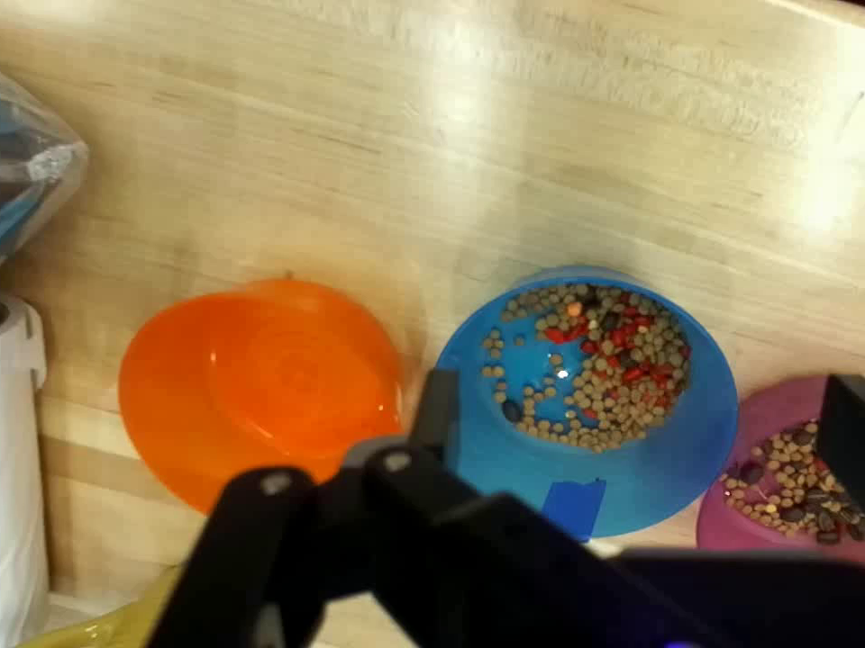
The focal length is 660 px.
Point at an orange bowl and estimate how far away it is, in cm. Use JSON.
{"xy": [261, 365], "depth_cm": 31.3}
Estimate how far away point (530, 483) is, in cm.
30.0
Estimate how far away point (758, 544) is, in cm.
32.6
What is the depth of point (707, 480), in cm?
26.6
